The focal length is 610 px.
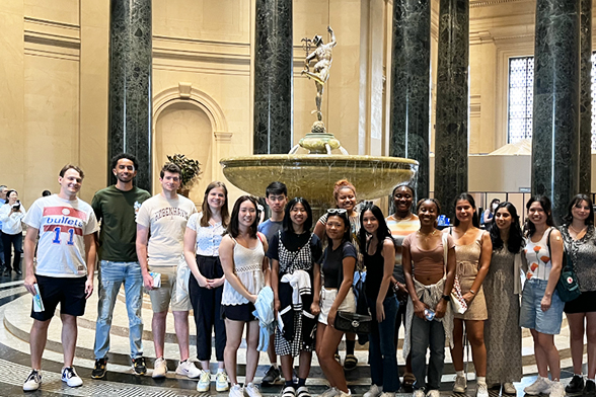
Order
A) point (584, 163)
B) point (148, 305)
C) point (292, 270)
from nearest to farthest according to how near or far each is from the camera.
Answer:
point (292, 270) < point (148, 305) < point (584, 163)

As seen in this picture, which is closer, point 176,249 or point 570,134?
point 176,249

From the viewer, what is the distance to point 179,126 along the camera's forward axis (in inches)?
746

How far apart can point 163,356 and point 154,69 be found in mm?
14499

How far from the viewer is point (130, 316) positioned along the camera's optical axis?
5150 mm

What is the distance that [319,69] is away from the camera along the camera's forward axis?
9.80 m

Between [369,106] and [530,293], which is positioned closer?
[530,293]

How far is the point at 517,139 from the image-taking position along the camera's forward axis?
27.7m

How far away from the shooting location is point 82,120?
17.3 meters

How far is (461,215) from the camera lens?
4.52 metres

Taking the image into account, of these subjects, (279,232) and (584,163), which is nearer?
(279,232)

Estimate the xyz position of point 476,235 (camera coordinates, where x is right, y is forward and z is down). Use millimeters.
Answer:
(1338, 4547, 277)

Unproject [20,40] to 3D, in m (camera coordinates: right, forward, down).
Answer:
(-7.05, 16.04, -4.04)

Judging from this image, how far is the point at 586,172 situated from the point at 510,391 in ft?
34.7

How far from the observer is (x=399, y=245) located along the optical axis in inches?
184

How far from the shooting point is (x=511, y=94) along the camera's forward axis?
91.9 ft

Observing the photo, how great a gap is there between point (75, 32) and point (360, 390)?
15.3 meters

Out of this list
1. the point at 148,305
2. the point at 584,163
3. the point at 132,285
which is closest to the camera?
the point at 132,285

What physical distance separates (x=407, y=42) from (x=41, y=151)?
35.2 feet

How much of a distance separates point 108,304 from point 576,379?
3732 millimetres

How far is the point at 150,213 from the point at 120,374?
1364 millimetres

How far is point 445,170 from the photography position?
13.9 metres

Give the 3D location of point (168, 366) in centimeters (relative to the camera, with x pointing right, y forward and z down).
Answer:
(-112, 536, 146)
